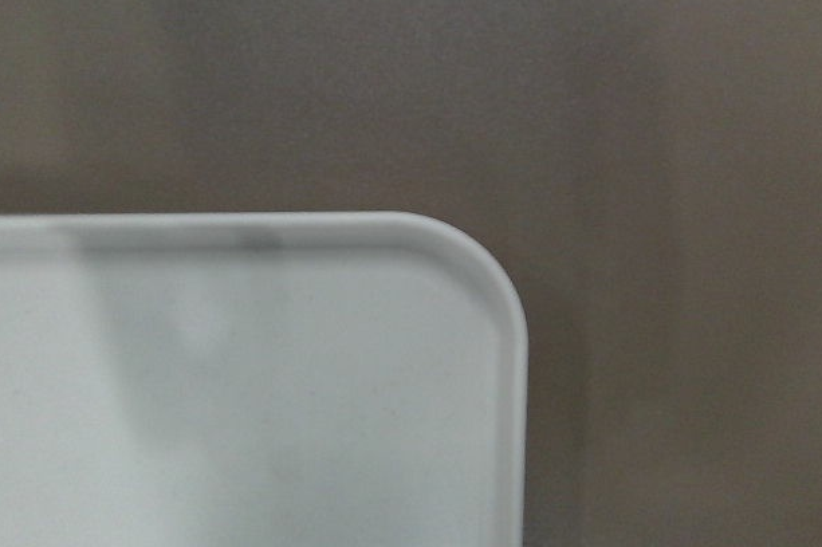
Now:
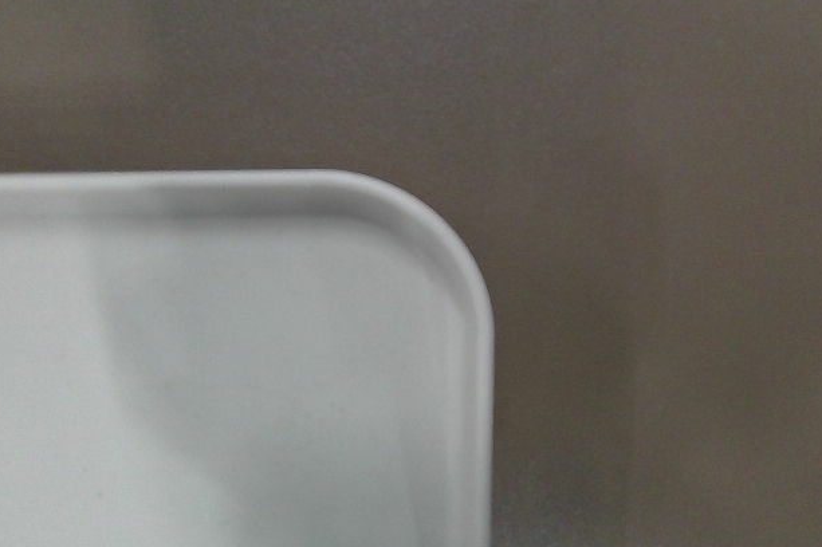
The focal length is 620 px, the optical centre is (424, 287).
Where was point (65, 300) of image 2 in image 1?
[115, 285]
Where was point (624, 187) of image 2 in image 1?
[636, 206]
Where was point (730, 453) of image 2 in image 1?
[722, 457]
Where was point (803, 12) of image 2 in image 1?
[801, 60]
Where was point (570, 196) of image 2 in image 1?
[588, 212]
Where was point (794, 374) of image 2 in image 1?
[782, 386]
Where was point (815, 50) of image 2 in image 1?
[810, 93]
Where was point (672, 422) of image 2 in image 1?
[671, 426]
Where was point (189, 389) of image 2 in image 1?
[228, 374]
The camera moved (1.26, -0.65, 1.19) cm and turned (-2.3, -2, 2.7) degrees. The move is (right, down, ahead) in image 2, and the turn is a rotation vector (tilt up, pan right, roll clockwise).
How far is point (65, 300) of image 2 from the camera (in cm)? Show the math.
In image 1: (115, 285)
Lens distortion: small
Corrected for the turn = (115, 285) rotated by (2.3, 2, -2.7) degrees = (141, 274)
Parallax in x = 141 - 65 = 76 px
Pixels from centre = 141 - 424 = -283 px
Depth = (focal length * move right - pixels from centre * move ahead) / parallax = (620 * 1.26 - (-283) * 1.19) / 76 = (781.2 - (-336.77)) / 76 = 1117.97 / 76 = 14.7 cm
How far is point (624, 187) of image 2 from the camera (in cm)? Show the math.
In image 1: (636, 206)
Lens distortion: small
Corrected for the turn = (636, 206) rotated by (2.3, 2, -2.7) degrees = (657, 169)
Parallax in x = 657 - 624 = 33 px
Pixels from centre = 657 - 424 = 233 px
Depth = (focal length * move right - pixels from centre * move ahead) / parallax = (620 * 1.26 - 233 * 1.19) / 33 = (781.2 - 277.27) / 33 = 503.93 / 33 = 15.3 cm
